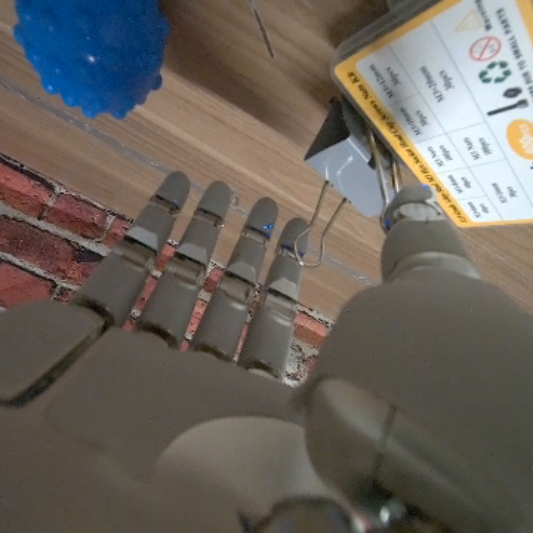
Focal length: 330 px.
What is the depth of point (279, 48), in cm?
14.7
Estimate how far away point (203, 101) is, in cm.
20.2
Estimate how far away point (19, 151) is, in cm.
45.1
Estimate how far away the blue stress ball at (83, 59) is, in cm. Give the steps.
Physical size ≈ 5.4 cm
Endpoints: (27, 59), (163, 59)
Size in the image = 163 - 27 = 136 px
Distance = focal length * physical size / size in the image = 330 * 5.4 / 136 = 13.1 cm
